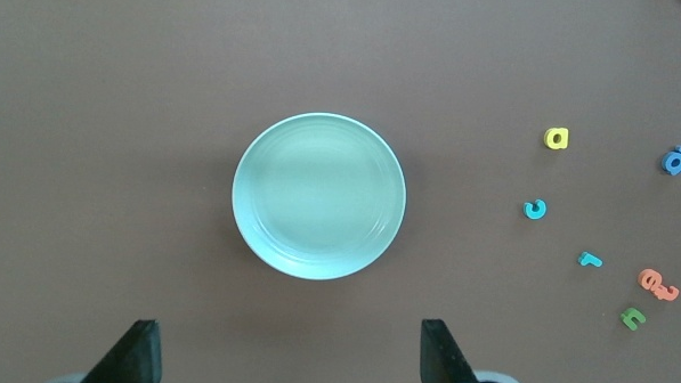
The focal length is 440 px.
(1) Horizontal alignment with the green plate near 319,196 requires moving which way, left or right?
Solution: Right
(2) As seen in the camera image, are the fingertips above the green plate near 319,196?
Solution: Nope
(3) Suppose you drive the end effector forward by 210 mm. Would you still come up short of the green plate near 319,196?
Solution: Yep
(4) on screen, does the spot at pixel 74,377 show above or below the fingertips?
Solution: Below
